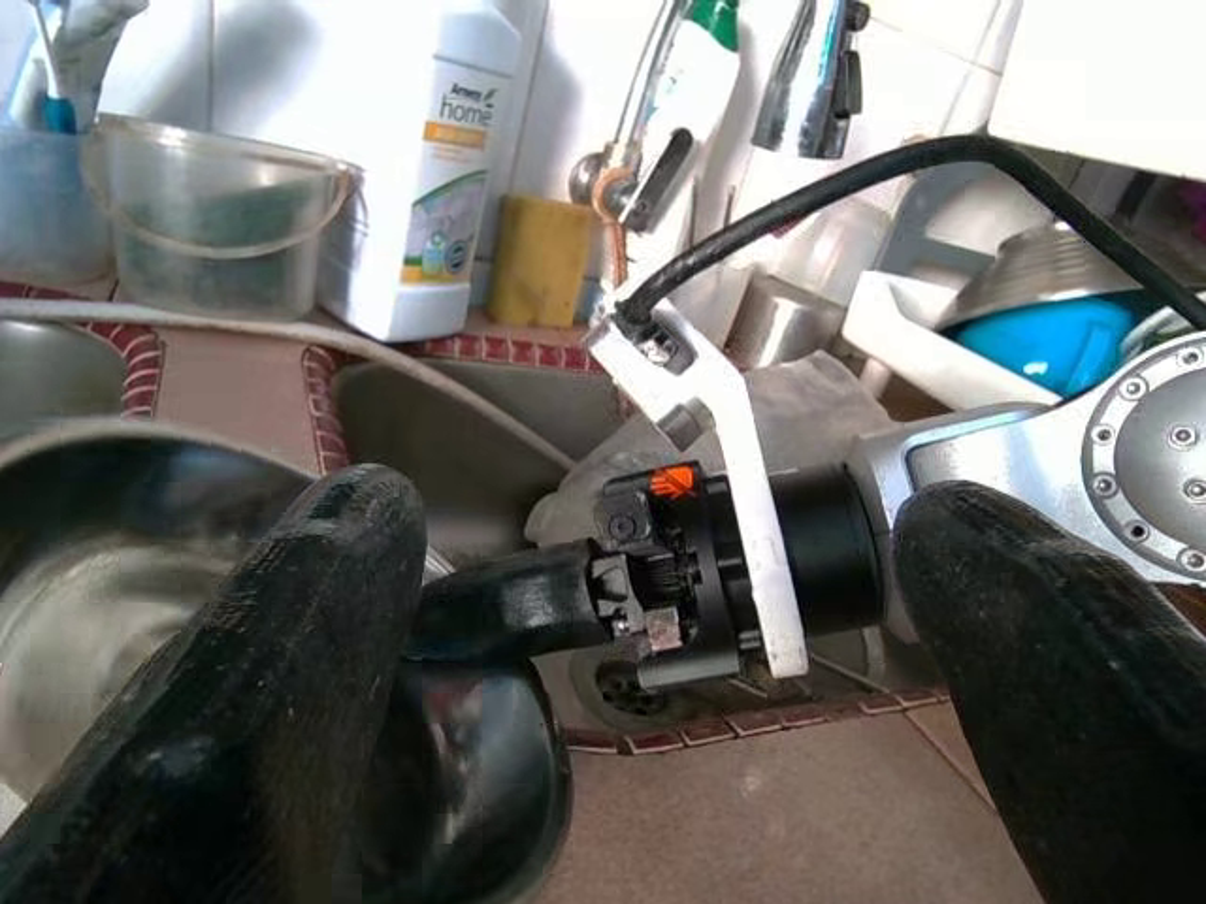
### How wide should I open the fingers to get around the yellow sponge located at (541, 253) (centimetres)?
6.6 centimetres

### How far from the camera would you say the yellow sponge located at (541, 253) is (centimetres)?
54.7 centimetres

